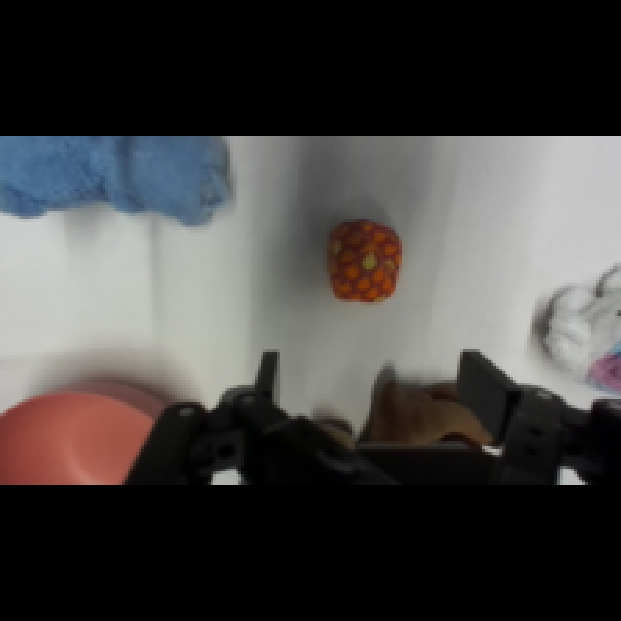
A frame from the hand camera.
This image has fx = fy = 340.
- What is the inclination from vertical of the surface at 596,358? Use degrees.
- 73 degrees.
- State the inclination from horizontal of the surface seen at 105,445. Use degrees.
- 0 degrees.
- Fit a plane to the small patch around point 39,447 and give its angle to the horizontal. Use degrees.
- 49 degrees.
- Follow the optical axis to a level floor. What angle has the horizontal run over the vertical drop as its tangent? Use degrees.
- 13 degrees.
